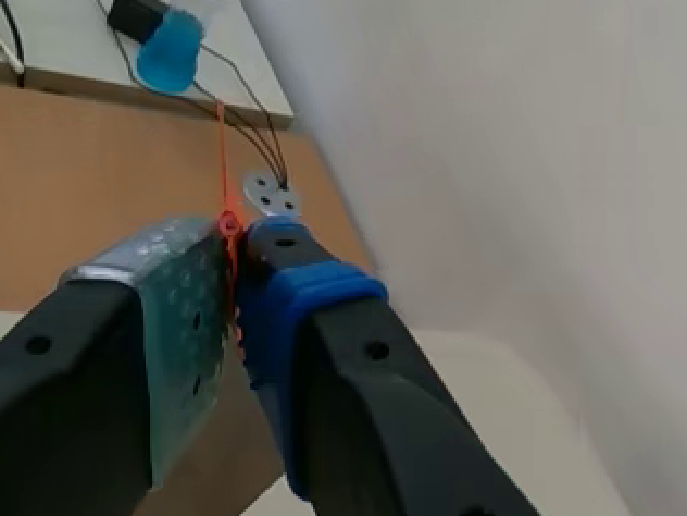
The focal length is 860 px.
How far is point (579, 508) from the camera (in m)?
0.52
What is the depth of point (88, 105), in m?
0.93
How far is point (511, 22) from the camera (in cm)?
80.5
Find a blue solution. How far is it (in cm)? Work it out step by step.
Pixel: (168, 55)
Edge pixels: (161, 92), (178, 9)
Apparent size = √((178 − 161)² + (92 − 9)²) = 85 px
Actual size ≈ 9.6 cm
Depth = focal length × actual size ÷ apparent size = 860 × 9.6 ÷ 85 = 97.1 cm
